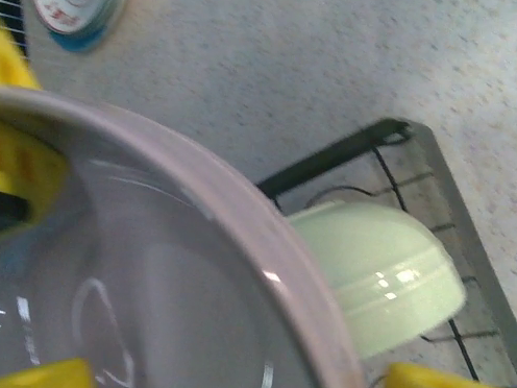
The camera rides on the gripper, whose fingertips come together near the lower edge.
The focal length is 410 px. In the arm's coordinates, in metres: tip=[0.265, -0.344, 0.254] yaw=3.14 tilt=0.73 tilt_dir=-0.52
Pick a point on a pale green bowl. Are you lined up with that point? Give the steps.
Pale green bowl: at (385, 271)
Where the gripper would land if lowered straight down: (390, 285)
Gap right in the image ≈ -0.003 m
Gap up in the image ≈ 0.006 m
Image right, in the arm's axes = (cos(yaw), sin(yaw)) = (cos(3.14), sin(3.14)) = (-1.000, 0.002)
Image up, in the arm's axes = (-sin(yaw), cos(yaw)) = (-0.002, -1.000)
Move = gap right × image right + gap up × image up = -0.003 × (-1.000, 0.002) + 0.006 × (-0.002, -1.000) = (0.003, -0.006) m
Goal = tip + move = (0.265, -0.344) + (0.003, -0.006) = (0.268, -0.350) m
Distance to move = √(0.003² + (-0.006)²) = 0.007 m
Lined up (within 0.02 m)? 0.007 < 0.02, so yes
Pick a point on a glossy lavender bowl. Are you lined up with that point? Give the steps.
Glossy lavender bowl: at (155, 308)
Where the gripper would land if lowered straight down: (390, 285)
Gap right in the image ≈ -0.046 m
Gap up in the image ≈ 0.005 m, ignoring height (the point only appears below the landing spot because of the viewpoint)
Image right, in the arm's axes = (cos(yaw), sin(yaw)) = (cos(3.14), sin(3.14)) = (-1.000, 0.002)
Image up, in the arm's axes = (-sin(yaw), cos(yaw)) = (-0.002, -1.000)
Move = gap right × image right + gap up × image up = -0.046 × (-1.000, 0.002) + 0.005 × (-0.002, -1.000) = (0.046, -0.005) m
Goal = tip + move = (0.265, -0.344) + (0.046, -0.005) = (0.311, -0.349) m
Distance to move = √(0.046² + (-0.005)²) = 0.046 m
Lined up (within 0.02 m)? 0.046 ≥ 0.02, so no
